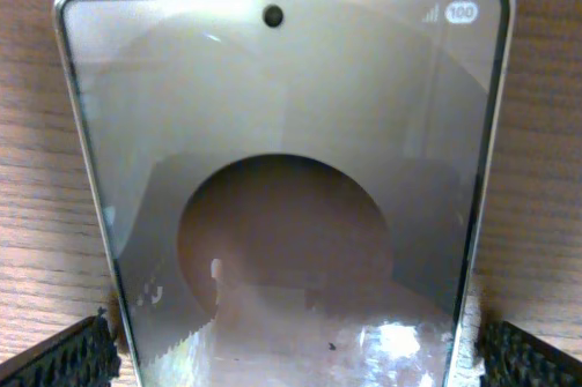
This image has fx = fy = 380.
Input: How should I move — left/right, up/down — so the gripper aims at the phone at pixel column 287, row 117? (Unit: m)
Output: Roughly 0.003 m to the left and 0.056 m up.
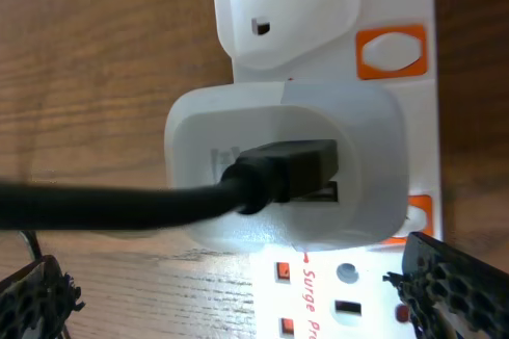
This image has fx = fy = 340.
Input: How should I move — left/right, up/down — so the gripper aims at the white adapter at pixel column 226, row 119? (Unit: m)
Output: Roughly 0.002 m to the right and 0.041 m up.
